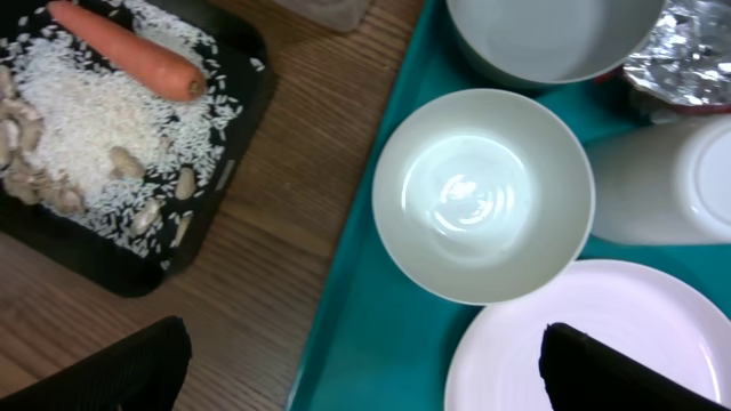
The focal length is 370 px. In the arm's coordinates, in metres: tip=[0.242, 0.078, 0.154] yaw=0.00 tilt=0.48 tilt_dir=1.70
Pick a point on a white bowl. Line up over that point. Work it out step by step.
White bowl: at (483, 183)
Where the gripper would land: (379, 261)
Gap right in the picture ≈ 0.067 m
Gap up in the picture ≈ 0.054 m
Picture right, in the arm's axes = (cos(yaw), sin(yaw)) = (cos(0.00), sin(0.00)) = (1.000, 0.000)
Picture up, in the arm's axes = (-sin(yaw), cos(yaw)) = (0.000, 1.000)
Move = gap right × picture right + gap up × picture up = 0.067 × (1.000, 0.000) + 0.054 × (0.000, 1.000) = (0.067, 0.054) m
Target = tip + move = (0.242, 0.078) + (0.067, 0.054) = (0.309, 0.132) m
Length of the move = √(0.067² + 0.054²) = 0.086 m
Already lined up (within 0.02 m)? 0.086 ≥ 0.02, so no
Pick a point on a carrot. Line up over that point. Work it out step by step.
Carrot: at (155, 66)
Where the gripper would land: (379, 261)
Gap right in the picture ≈ -0.144 m
Gap up in the picture ≈ 0.125 m
Picture right, in the arm's axes = (cos(yaw), sin(yaw)) = (cos(0.00), sin(0.00)) = (1.000, 0.000)
Picture up, in the arm's axes = (-sin(yaw), cos(yaw)) = (0.000, 1.000)
Move = gap right × picture right + gap up × picture up = -0.144 × (1.000, 0.000) + 0.125 × (0.000, 1.000) = (-0.144, 0.125) m
Target = tip + move = (0.242, 0.078) + (-0.144, 0.125) = (0.098, 0.203) m
Length of the move = √((-0.144)² + 0.125²) = 0.191 m
Already lined up (within 0.02 m)? 0.191 ≥ 0.02, so no
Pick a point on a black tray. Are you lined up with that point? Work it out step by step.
Black tray: at (128, 274)
Where the gripper would land: (379, 261)
Gap right in the picture ≈ -0.170 m
Gap up in the picture ≈ -0.011 m
Picture right, in the arm's axes = (cos(yaw), sin(yaw)) = (cos(0.00), sin(0.00)) = (1.000, 0.000)
Picture up, in the arm's axes = (-sin(yaw), cos(yaw)) = (0.000, 1.000)
Move = gap right × picture right + gap up × picture up = -0.170 × (1.000, 0.000) + (-0.011) × (0.000, 1.000) = (-0.170, -0.011) m
Target = tip + move = (0.242, 0.078) + (-0.170, -0.011) = (0.072, 0.067) m
Length of the move = √((-0.170)² + (-0.011)²) = 0.170 m
Lined up (within 0.02 m)? 0.170 ≥ 0.02, so no
